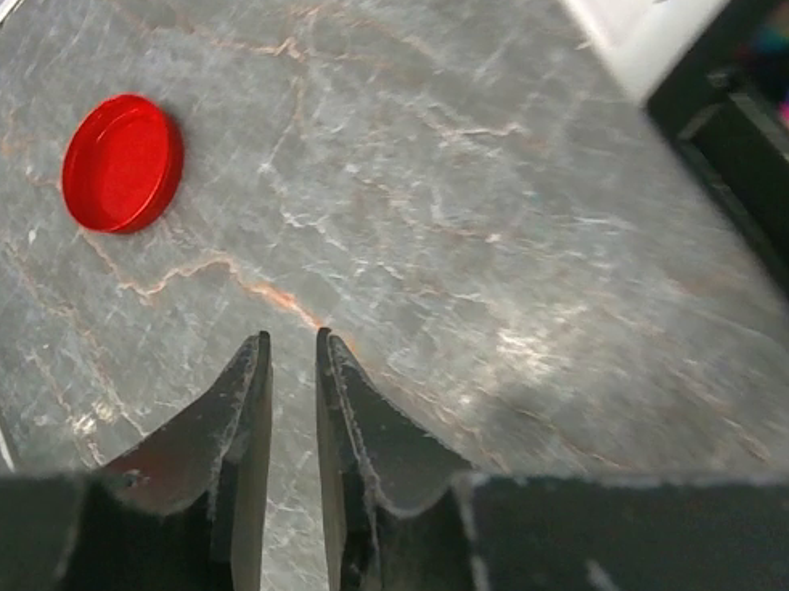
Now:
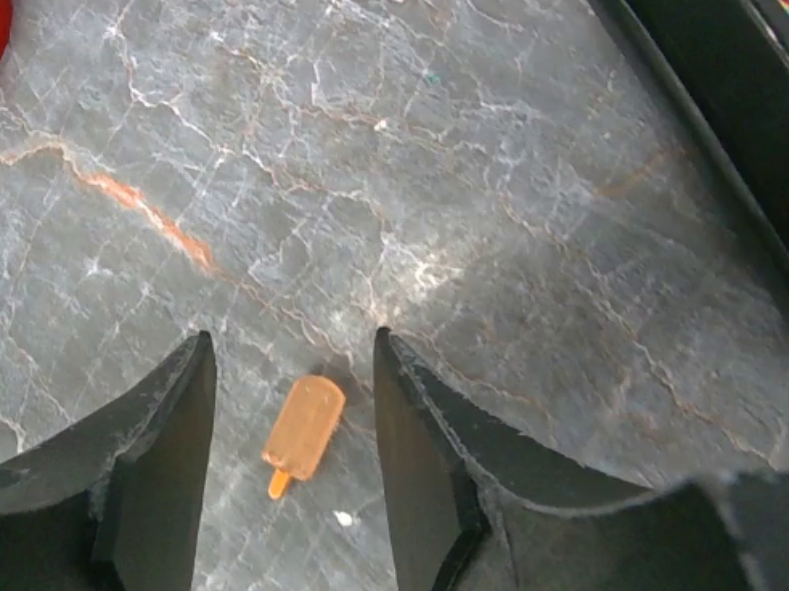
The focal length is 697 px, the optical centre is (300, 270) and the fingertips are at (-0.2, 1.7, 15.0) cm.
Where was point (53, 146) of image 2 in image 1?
[221, 261]
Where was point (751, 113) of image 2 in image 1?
out of view
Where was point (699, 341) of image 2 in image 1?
[787, 418]
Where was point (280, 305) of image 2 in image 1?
[415, 390]
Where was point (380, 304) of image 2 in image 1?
[500, 388]
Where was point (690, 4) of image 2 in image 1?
[741, 149]
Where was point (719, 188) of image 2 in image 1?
[786, 290]
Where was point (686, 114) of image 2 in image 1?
[748, 233]
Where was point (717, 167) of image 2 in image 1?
[780, 275]
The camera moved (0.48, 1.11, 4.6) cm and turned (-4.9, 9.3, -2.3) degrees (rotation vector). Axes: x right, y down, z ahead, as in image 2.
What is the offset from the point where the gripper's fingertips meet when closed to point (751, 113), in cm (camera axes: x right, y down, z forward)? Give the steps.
Match in image 1: out of view, so can't triangulate
Estimated depth ≈ 13.0 cm
Right of the camera = (x - centre x) * depth / focal length = (751 - 300) * 13.0 / 697 = 8.4 cm
Down from the camera = (y - centre y) * depth / focal length = (113 - 270) * 13.0 / 697 = -2.9 cm
Offset = (right, down, depth) - fingertips = (8.4, -2.9, 13.0) - (-0.2, 1.7, 15.0) = (8.6, -4.6, -2.0) cm
Between the fingers? no
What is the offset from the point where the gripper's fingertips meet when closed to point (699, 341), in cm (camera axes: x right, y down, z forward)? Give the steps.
Match in image 1: (787, 418)
Lens distortion: small
Corrected for the turn = (787, 418) rotated by (4.9, -9.3, 2.3) degrees = (625, 361)
Shift in x = 625 - 699 = -74 px
Pixels from centre = 625 - 300 = 325 px
Depth = (focal length * move right - pixels from centre * move ahead) / shift = (697 * 0.48 - 325 * 4.6) / (-74) = (334.56 - 1495) / (-74) = -1160.44 / (-74) = 15.7 cm
Right of the camera = (x - centre x) * depth / focal length = (699 - 300) * 15.7 / 697 = 9.0 cm
Down from the camera = (y - centre y) * depth / focal length = (341 - 270) * 15.7 / 697 = 1.6 cm
Offset = (right, down, depth) - fingertips = (9.0, 1.6, 15.7) - (-0.2, 1.7, 15.0) = (9.2, -0.1, 0.7) cm
Between the fingers? no
